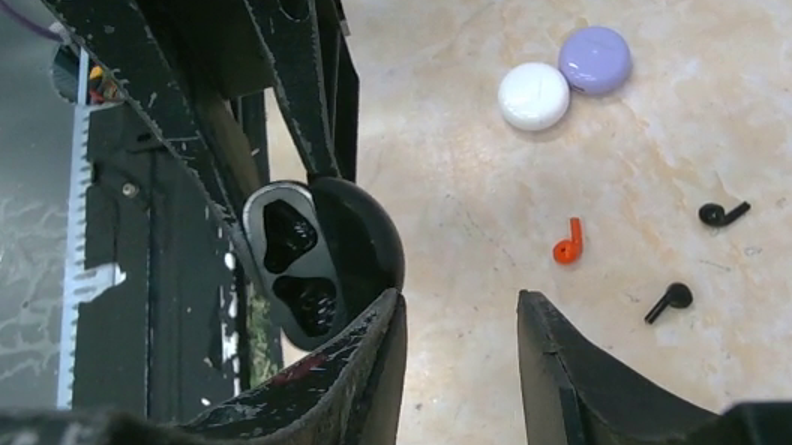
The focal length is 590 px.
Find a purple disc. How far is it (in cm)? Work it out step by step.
Pixel: (594, 53)
Opposite edges: (560, 60), (630, 60)
Size in pixels = 630 - 560 = 70 px
Real size: about 4.8 cm
Distance from the camera = focal length * real size / size in pixels = 590 * 4.8 / 70 = 40.5 cm
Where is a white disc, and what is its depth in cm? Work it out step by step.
Pixel: (534, 90)
Opposite edges: (498, 97), (569, 97)
Size in pixels = 569 - 498 = 71 px
Real size: about 4.8 cm
Distance from the camera = focal length * real size / size in pixels = 590 * 4.8 / 71 = 39.9 cm
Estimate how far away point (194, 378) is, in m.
0.386
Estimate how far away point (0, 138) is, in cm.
46.3
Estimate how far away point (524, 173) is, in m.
0.403
